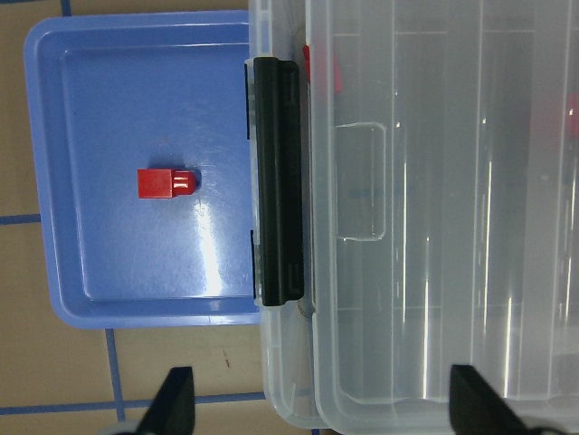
Prompt: Is the surface at 333,420 nearer to the point the photo was taken from than the surface at 75,53?
Options: Yes | No
Response: Yes

Prompt: For the surface at 196,178 and the surface at 294,107, which is farther from the camera?
Options: the surface at 196,178 | the surface at 294,107
Response: the surface at 196,178

Prompt: How far off is the surface at 221,332 from whoever took this picture?
Options: 283 centimeters | 89 centimeters | 50 centimeters | 158 centimeters
Response: 50 centimeters

Prompt: Is the surface at 154,325 more than 60 centimeters from where the picture was taken?
Options: No | Yes
Response: No

Prompt: Estimate the distance from the camera to the surface at 181,14.
Options: 17 centimeters | 42 centimeters | 10 centimeters | 27 centimeters
Response: 42 centimeters

Prompt: distance the surface at 154,325 and the surface at 221,332
Options: 51 centimeters | 8 centimeters | 27 centimeters | 14 centimeters
Response: 8 centimeters

